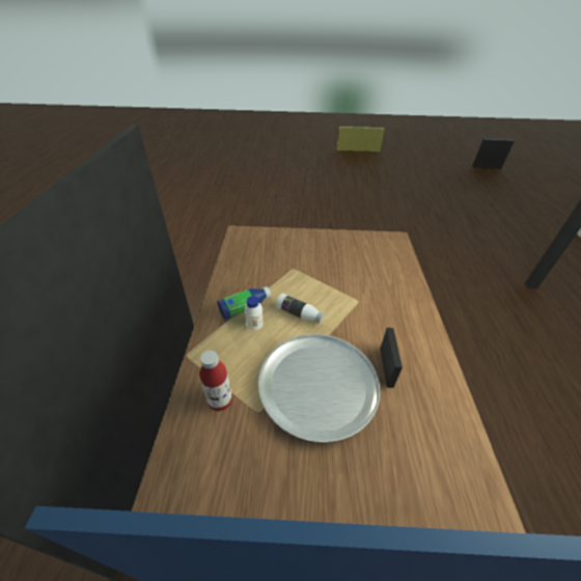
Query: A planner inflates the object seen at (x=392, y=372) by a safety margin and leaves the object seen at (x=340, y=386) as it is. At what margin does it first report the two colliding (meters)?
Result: Approximately 0.021m
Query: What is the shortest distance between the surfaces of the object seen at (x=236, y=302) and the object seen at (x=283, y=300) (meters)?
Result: Approximately 0.031m
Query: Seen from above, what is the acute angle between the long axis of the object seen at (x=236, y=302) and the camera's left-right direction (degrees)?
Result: Approximately 31°
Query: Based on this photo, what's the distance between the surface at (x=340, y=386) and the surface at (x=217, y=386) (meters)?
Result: Approximately 0.268m
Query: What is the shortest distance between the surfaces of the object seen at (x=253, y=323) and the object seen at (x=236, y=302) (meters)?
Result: Approximately 0.018m
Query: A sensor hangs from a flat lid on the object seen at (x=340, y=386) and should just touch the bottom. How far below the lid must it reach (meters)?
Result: Approximately 0.016m
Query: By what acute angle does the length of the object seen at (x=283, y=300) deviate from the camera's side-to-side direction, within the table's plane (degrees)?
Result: Approximately 31°
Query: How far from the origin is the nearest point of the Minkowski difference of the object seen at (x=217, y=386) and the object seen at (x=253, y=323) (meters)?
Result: Approximately 0.172m
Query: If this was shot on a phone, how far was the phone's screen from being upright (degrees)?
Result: Approximately 43°
